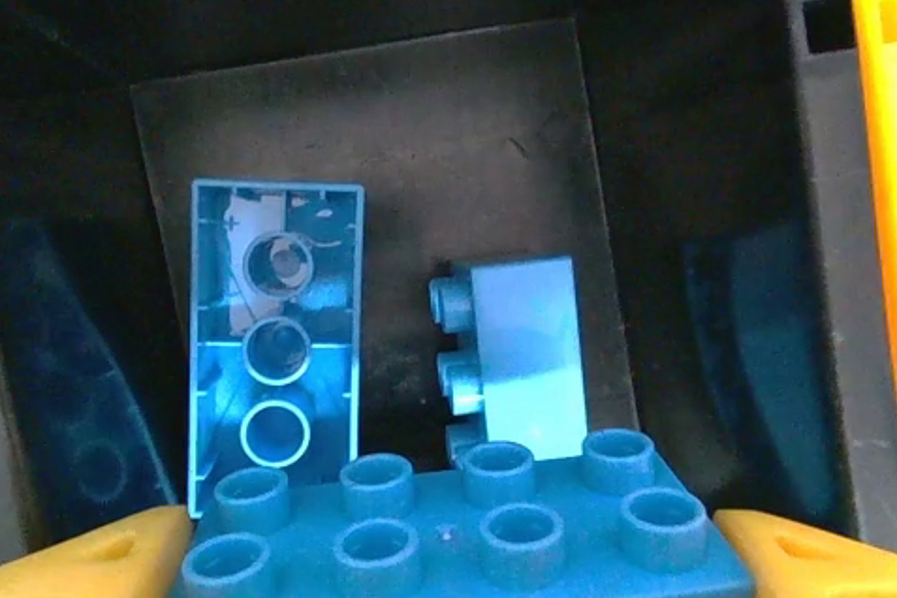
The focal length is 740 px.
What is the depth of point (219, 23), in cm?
12.9
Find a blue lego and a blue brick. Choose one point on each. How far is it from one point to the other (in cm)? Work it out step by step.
Blue lego: at (510, 591), depth ≈ 7.0 cm
Blue brick: at (514, 371), depth ≈ 13.5 cm
Difference in the image plane ≈ 1.4 cm
Depth difference = 13.5 - 7.0 = 6.5 cm
Straight-line distance = √(difference in the image plane² + depth difference²) = √(1.4² + 6.5²) = 6.6 cm
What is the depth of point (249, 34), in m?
0.14
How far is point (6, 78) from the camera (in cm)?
9.8
